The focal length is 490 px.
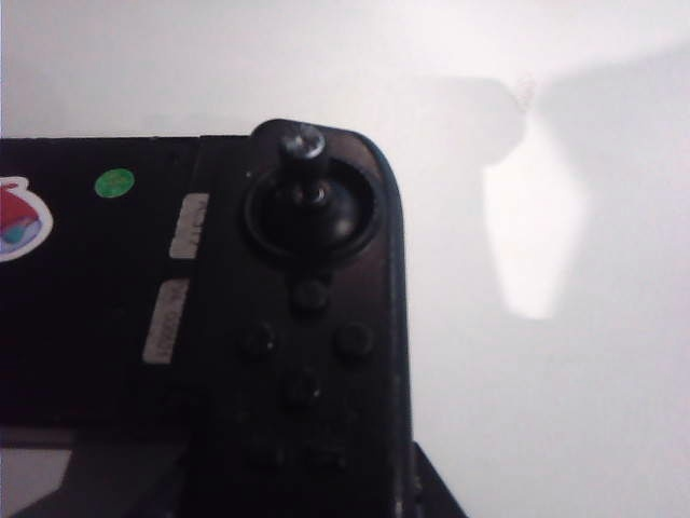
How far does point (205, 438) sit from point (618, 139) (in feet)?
0.496

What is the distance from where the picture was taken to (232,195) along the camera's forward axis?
0.107 metres

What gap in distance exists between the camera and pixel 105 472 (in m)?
0.119

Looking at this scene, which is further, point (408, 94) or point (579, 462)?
point (408, 94)

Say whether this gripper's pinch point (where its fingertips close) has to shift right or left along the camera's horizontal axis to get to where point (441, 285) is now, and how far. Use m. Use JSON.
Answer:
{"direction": "right", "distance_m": 0.034}

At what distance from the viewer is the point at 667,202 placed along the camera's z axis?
0.148 m

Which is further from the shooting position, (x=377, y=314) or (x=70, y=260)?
(x=70, y=260)

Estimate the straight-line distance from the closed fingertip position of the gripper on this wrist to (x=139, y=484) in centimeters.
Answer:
4.9

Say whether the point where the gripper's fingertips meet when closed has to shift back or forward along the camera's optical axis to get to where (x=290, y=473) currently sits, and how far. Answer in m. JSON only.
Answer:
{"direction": "back", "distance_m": 0.019}

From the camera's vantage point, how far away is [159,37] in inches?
7.58

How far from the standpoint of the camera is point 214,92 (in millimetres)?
178

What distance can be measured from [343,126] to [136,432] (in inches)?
4.48

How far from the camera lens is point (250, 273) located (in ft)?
0.315

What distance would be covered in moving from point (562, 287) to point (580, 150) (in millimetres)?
50

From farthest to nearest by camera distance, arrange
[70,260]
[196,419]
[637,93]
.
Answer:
[637,93]
[70,260]
[196,419]

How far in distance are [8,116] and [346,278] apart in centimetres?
15.8

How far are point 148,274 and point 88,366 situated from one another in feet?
0.072

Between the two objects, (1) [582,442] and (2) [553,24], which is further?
(2) [553,24]

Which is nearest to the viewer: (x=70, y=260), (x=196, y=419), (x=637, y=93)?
(x=196, y=419)

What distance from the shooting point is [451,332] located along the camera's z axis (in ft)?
0.434

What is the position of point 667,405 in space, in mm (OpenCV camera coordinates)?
(78, 36, 121)

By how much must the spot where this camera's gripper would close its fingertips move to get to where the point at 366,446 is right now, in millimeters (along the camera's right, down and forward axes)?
(11, -7, -17)

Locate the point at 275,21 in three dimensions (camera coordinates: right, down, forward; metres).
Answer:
(-0.030, -0.093, 0.194)

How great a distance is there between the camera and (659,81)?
0.170m

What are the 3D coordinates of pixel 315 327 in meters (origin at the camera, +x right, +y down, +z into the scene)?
(-0.007, 0.013, 0.089)

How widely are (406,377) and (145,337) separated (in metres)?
0.055

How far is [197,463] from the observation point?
0.263ft
